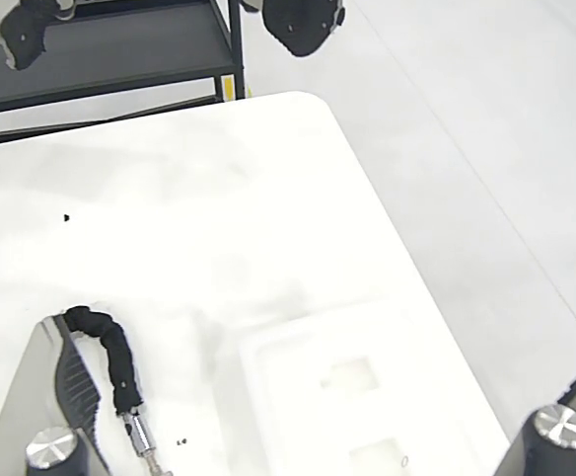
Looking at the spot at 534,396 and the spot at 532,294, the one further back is the spot at 532,294.
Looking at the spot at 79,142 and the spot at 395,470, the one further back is the spot at 79,142.
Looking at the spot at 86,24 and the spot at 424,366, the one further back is the spot at 86,24.
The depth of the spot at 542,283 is 123.4 centimeters.
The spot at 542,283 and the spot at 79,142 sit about 115.4 centimeters from each other.
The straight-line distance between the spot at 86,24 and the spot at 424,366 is 120.8 centimeters.
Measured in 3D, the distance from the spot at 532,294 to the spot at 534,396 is 28.7 centimeters.
